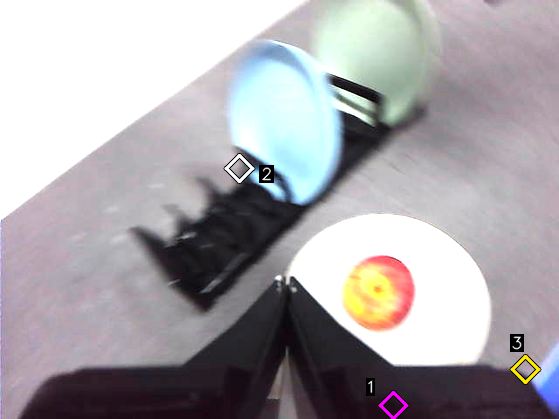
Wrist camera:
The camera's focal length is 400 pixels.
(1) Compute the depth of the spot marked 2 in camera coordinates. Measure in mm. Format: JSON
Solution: {"answer_mm": 622}
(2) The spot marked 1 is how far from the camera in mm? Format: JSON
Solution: {"answer_mm": 52}
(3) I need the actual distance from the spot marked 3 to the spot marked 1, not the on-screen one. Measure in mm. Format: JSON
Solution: {"answer_mm": 366}
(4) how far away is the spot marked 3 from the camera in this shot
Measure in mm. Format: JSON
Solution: {"answer_mm": 343}
